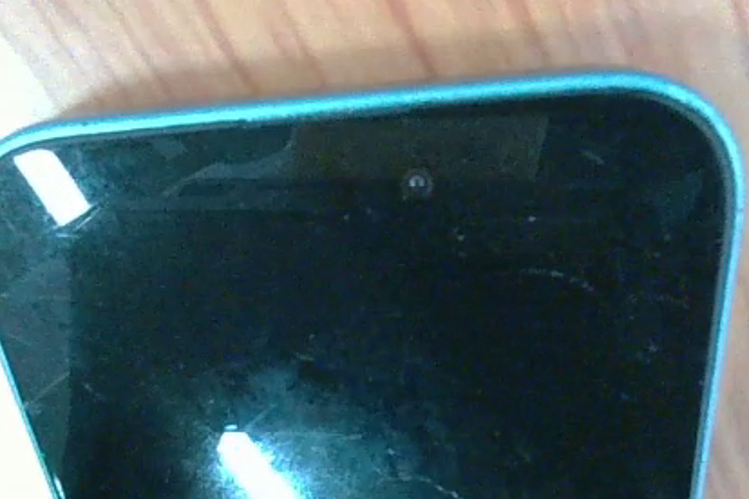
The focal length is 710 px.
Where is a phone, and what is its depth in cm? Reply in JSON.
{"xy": [360, 362], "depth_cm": 6.6}
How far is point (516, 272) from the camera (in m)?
0.063
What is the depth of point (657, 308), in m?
0.064
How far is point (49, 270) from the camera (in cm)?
6.3
